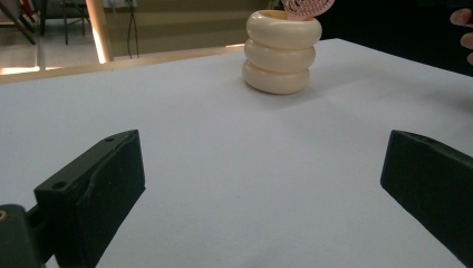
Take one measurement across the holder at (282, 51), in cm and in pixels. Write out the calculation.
Physical span ≈ 9.8 cm
Opposite edges: (245, 45), (314, 60)
Span in the image = sqrt((314 - 245)^2 + (60 - 45)^2) = 71 px
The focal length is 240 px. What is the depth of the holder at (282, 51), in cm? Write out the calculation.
Distance from the camera = focal length * physical span / span in the image = 240 * 9.8 / 71 = 33.1 cm
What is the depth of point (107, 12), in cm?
129.9
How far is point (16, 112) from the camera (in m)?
0.266
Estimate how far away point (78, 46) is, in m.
2.498
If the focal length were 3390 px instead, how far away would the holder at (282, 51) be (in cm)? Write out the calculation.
Distance from the camera = focal length * physical span / span in the image = 3390 * 9.8 / 71 = 467.9 cm
